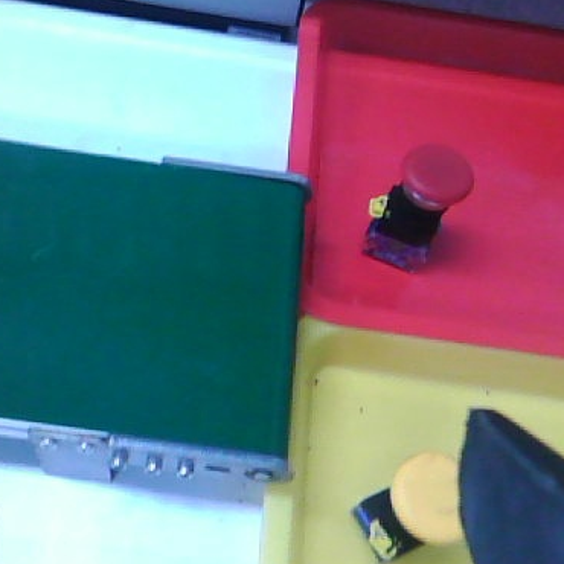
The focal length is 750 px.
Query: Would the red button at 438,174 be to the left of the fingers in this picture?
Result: no
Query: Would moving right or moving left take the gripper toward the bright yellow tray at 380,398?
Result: right
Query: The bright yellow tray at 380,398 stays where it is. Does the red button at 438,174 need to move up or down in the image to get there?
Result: down
